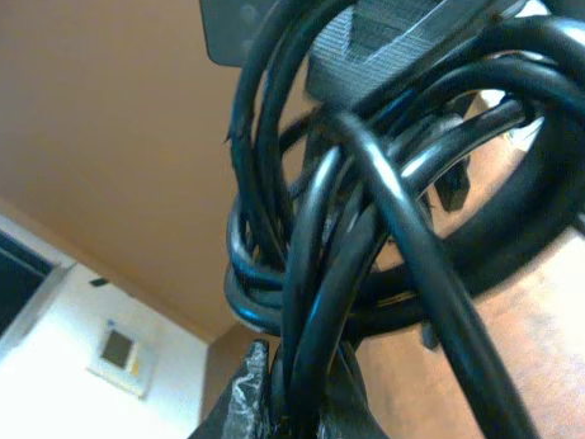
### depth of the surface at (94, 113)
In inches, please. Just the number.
30.1

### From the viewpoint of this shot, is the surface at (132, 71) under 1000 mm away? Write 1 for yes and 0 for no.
1

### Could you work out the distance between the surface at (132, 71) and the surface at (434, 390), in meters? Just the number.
0.701

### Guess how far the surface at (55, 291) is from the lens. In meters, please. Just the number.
0.817

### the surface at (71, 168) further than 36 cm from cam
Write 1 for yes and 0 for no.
1

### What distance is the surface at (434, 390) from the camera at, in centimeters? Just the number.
50.8

